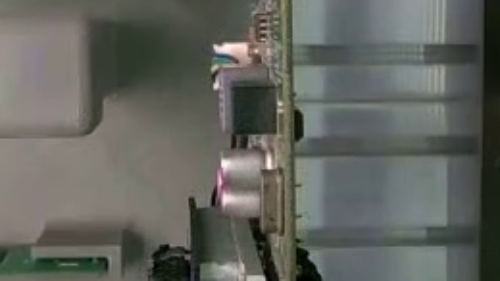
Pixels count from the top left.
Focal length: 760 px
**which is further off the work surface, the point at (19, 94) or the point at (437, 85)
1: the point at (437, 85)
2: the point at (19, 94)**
2

